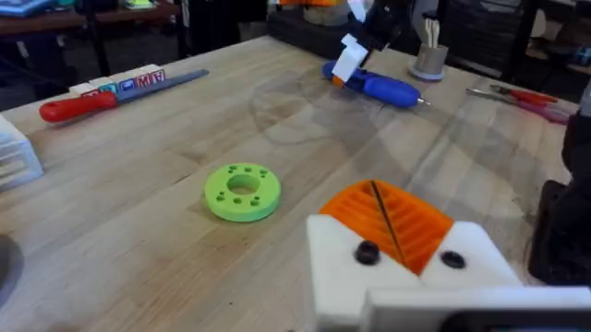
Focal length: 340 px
z offset the spot at x=335, y=148 from the spot at x=297, y=272	17.9 centimeters
estimated depth of the spot at x=241, y=232	36.4 centimeters
the spot at x=173, y=21 range from camera	337.6 centimeters
camera-to-spot at x=78, y=53 distance	293.1 centimeters
the spot at x=555, y=224 or the spot at x=354, y=111 in front	the spot at x=555, y=224
